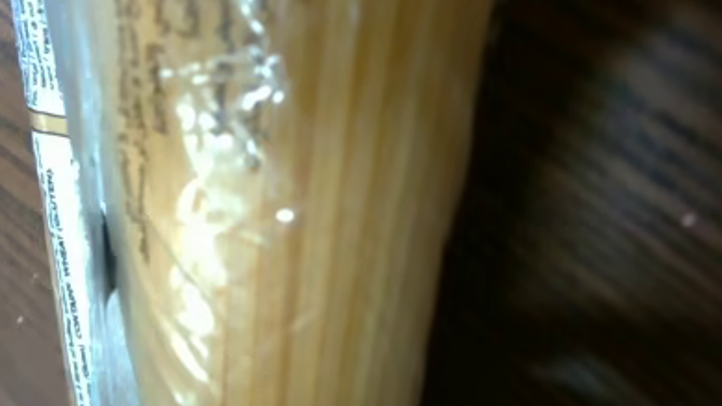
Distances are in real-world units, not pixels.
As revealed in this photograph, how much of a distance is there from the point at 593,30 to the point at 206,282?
0.052 metres

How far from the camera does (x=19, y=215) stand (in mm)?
143

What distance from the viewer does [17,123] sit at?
131 millimetres

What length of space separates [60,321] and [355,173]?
12.7 cm

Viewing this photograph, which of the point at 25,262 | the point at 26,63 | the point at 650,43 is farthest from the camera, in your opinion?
the point at 25,262

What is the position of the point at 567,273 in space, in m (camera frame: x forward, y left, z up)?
(0.084, -0.027, -0.009)

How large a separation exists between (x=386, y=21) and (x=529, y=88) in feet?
0.112

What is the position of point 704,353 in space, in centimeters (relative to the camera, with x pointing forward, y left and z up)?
(8.0, -4.1, -1.8)

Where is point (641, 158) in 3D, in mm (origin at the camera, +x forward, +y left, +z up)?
(76, -32, 5)

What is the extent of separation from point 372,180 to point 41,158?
0.107 m

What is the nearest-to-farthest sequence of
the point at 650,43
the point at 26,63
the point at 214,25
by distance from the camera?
the point at 214,25
the point at 650,43
the point at 26,63

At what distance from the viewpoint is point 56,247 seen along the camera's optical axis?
0.450 ft

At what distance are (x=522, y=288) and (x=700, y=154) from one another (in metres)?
0.027

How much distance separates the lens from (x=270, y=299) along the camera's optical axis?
0.053m

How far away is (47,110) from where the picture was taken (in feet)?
0.403

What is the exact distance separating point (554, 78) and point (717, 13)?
0.055ft

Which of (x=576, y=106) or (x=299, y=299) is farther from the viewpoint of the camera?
(x=576, y=106)

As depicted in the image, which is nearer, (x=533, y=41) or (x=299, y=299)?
(x=299, y=299)

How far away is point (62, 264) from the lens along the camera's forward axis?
0.138 meters

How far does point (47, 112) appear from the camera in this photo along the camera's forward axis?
123mm

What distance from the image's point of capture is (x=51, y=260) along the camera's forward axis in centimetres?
14.0

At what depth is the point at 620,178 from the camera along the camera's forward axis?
77mm

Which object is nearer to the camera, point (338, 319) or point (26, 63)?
point (338, 319)
